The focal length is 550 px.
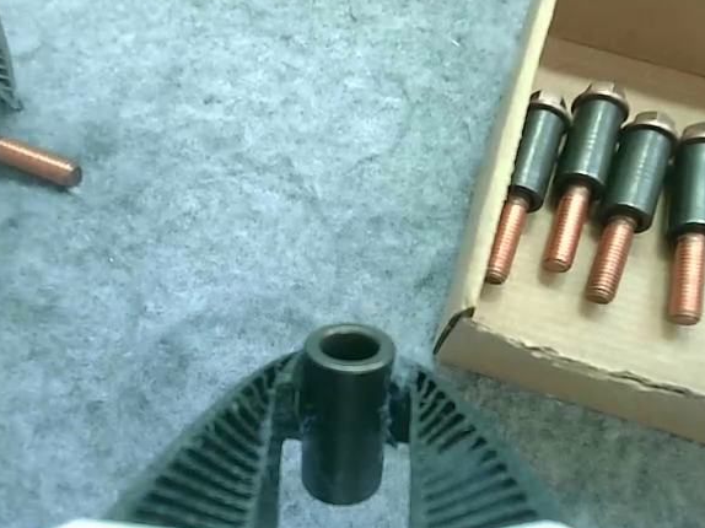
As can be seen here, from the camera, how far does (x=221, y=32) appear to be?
231 mm

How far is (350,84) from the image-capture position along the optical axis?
22.2 centimetres

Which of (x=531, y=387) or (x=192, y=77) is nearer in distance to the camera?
(x=531, y=387)

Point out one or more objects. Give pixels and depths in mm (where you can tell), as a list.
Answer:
- sleeve (344, 411): 111 mm
- box (559, 349)

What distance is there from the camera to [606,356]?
0.585 feet

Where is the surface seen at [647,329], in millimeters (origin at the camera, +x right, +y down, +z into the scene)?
(99, 22, 182)

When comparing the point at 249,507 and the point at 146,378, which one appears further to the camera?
the point at 146,378

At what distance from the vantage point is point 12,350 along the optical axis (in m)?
0.178

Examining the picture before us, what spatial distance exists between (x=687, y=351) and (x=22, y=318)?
0.216 m

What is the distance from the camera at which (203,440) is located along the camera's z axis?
0.308ft

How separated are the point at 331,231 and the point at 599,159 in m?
0.096

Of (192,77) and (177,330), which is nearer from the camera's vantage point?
(177,330)

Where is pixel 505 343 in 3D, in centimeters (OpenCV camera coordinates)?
(3.8, 1.9, 13.4)

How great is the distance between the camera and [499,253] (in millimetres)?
181

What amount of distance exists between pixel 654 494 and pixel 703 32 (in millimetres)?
170

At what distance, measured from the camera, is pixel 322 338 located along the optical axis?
117 millimetres

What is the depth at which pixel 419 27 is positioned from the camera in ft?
0.770
